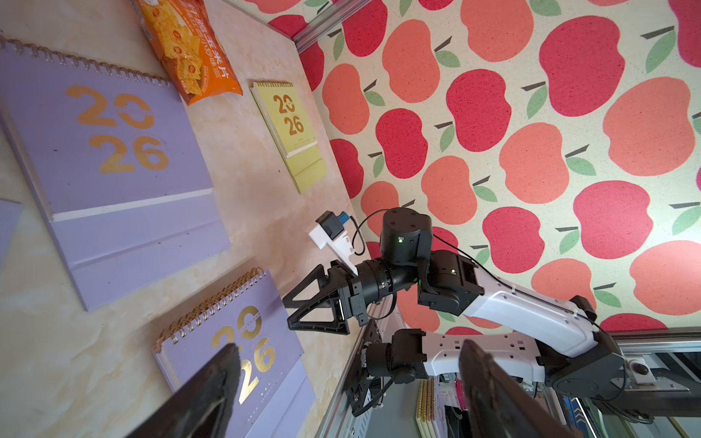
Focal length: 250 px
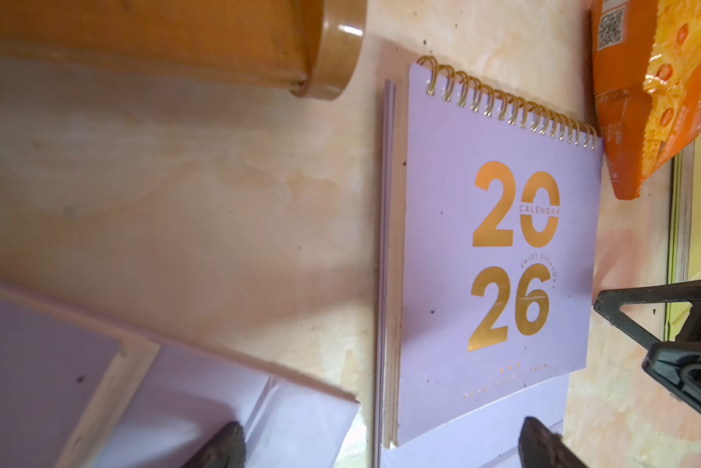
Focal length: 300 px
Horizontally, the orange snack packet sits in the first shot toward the left.
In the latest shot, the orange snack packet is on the right.
